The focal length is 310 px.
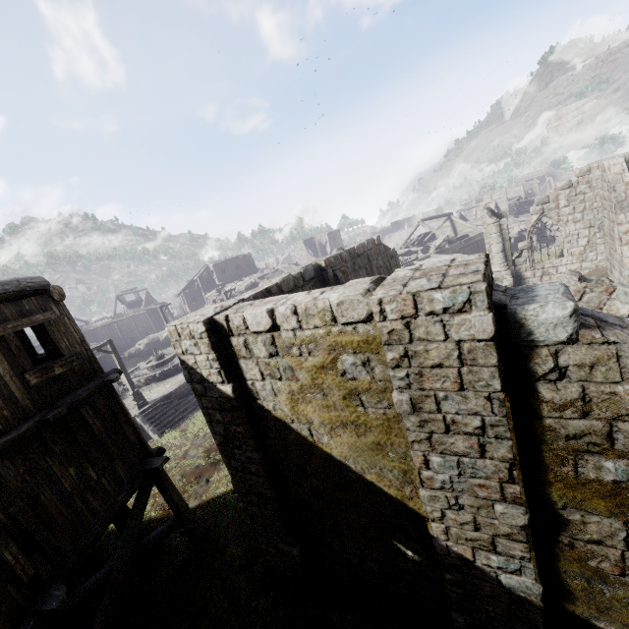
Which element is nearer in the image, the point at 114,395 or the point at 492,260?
the point at 114,395

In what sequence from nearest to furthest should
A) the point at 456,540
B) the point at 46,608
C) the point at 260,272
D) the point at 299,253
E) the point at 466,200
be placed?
the point at 456,540 < the point at 46,608 < the point at 260,272 < the point at 299,253 < the point at 466,200

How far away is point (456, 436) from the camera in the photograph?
407 cm

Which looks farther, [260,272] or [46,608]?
[260,272]

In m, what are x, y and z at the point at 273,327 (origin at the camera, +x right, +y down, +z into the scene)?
(-0.70, 0.23, 5.38)

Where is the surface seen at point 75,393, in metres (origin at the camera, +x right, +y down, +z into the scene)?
(-5.82, 1.93, 7.65)

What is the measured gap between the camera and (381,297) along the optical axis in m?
3.86

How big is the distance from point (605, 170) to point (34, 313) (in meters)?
23.2

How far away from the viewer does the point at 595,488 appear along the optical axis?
3.76m

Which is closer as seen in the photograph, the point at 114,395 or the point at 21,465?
the point at 21,465

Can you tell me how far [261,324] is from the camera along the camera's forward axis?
5.47 meters

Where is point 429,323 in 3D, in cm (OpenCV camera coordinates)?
(135, 11, 369)

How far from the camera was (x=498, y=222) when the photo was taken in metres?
19.2

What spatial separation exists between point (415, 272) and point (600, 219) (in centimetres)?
1959

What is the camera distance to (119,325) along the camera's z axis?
4878cm

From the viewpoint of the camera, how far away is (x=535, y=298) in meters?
3.58

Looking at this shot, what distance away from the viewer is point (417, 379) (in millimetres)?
4039

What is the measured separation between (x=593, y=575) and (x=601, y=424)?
2415 millimetres

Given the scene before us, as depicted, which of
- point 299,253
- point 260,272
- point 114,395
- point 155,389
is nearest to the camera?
point 114,395

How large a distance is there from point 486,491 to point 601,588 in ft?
6.64

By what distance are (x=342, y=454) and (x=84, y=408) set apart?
6560mm

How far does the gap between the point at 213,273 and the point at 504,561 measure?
46938 millimetres

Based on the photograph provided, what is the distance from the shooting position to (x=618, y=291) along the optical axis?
6.57 meters
